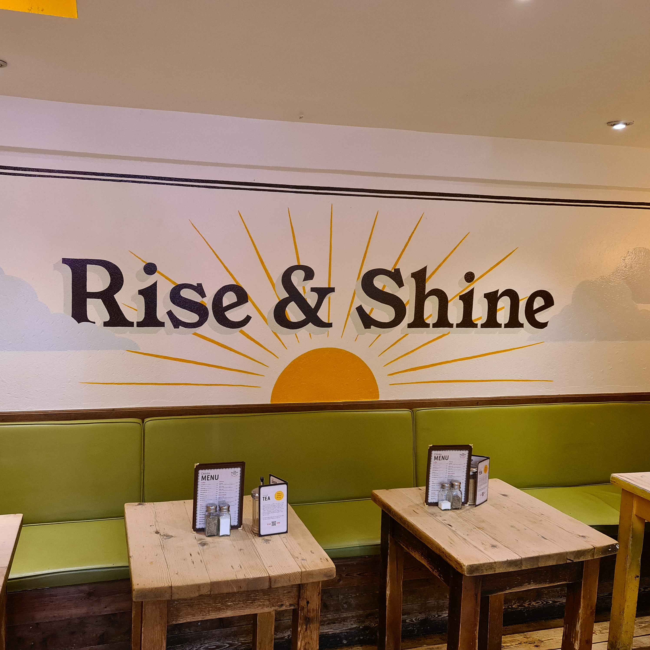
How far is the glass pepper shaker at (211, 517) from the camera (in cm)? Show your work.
Edge pixels: (212, 503), (211, 536)
Actual size ≈ 11.1 cm
Size in the image = √((212 - 211)² + (536 - 503)²) = 33 px
Focal length ≈ 630 px
Distance = focal length · actual size / size in the image = 630 · 11.1 / 33 = 211.9 cm
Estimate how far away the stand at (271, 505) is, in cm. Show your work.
Edge pixels: (272, 474), (272, 534)
Actual size ≈ 20.3 cm
Size in the image = 534 - 474 = 60 px
Distance = focal length · actual size / size in the image = 630 · 20.3 / 60 = 213.2 cm
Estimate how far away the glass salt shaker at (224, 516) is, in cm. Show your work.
Edge pixels: (224, 501), (224, 535)
Actual size ≈ 11.5 cm
Size in the image = 535 - 501 = 34 px
Distance = focal length · actual size / size in the image = 630 · 11.5 / 34 = 213.1 cm
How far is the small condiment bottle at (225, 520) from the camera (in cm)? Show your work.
Edge pixels: (224, 501), (224, 535)
Actual size ≈ 11.5 cm
Size in the image = 535 - 501 = 34 px
Distance = focal length · actual size / size in the image = 630 · 11.5 / 34 = 213.1 cm
